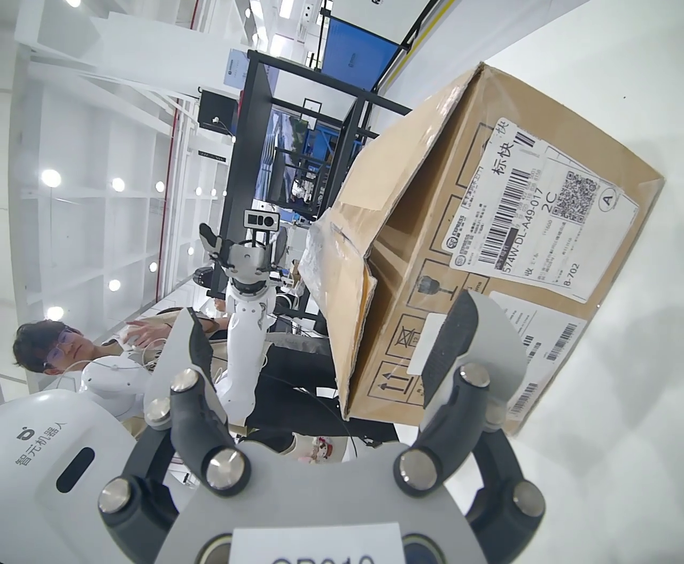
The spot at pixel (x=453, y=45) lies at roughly 184 cm from the camera.
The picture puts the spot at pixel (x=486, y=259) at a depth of 16 cm.
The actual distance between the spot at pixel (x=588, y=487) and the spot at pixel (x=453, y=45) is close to 276 cm.
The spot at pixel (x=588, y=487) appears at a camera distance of 16 cm.
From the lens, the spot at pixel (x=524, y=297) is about 17 cm away.
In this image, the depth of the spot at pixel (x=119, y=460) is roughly 40 cm.
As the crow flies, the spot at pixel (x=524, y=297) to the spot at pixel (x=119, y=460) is 57 cm.
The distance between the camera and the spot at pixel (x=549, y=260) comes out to 16 cm.
